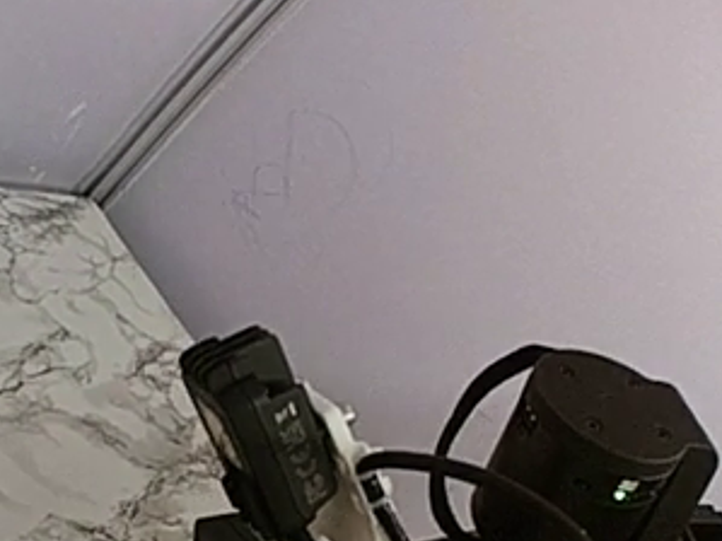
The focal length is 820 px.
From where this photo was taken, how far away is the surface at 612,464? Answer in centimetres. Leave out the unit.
22.9

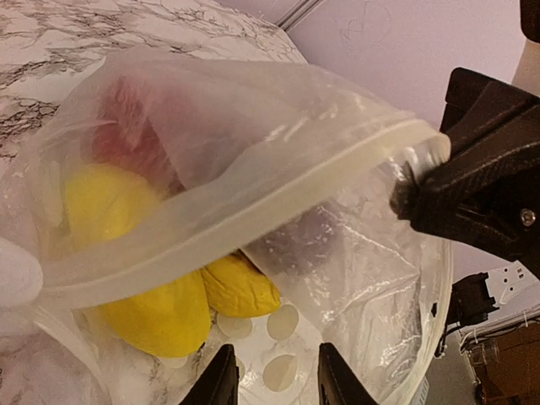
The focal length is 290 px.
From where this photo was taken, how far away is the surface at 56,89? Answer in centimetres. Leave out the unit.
17.6

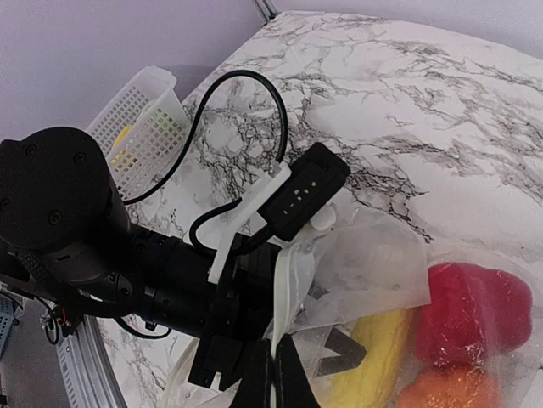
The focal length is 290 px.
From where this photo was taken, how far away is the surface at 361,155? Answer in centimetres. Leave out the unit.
30.9

